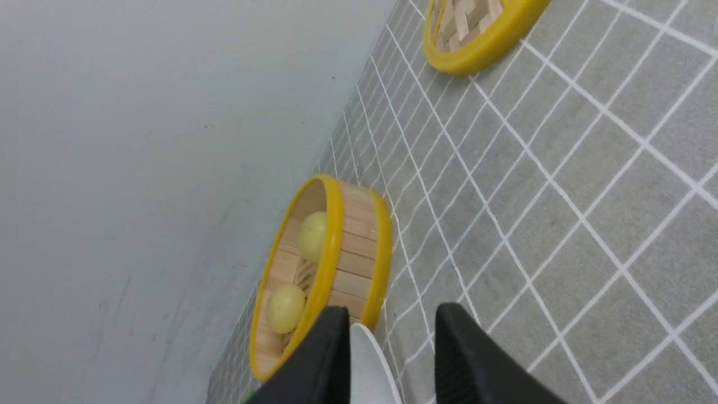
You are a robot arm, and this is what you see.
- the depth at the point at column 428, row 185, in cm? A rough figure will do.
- about 46 centimetres
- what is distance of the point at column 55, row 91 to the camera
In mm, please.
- about 742 millimetres
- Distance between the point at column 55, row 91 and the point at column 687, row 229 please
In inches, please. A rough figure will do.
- about 32 inches
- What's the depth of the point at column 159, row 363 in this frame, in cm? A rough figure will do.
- about 108 centimetres
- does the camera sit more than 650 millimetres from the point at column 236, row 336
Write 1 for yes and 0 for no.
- 1
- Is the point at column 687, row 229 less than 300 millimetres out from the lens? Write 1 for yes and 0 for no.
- 1
